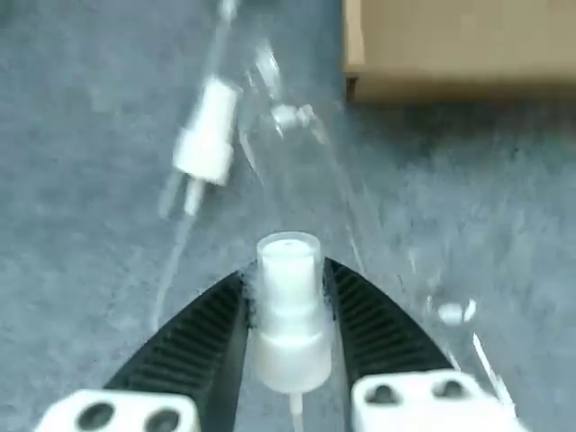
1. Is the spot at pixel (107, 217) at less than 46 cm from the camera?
yes
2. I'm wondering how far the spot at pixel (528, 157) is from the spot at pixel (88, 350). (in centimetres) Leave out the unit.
22.1
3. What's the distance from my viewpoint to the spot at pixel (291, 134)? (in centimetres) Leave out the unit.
18.3
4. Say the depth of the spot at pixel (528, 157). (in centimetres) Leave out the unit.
17.6
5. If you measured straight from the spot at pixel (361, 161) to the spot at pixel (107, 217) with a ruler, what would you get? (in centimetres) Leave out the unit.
12.1
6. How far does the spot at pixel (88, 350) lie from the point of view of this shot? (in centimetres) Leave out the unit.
19.8
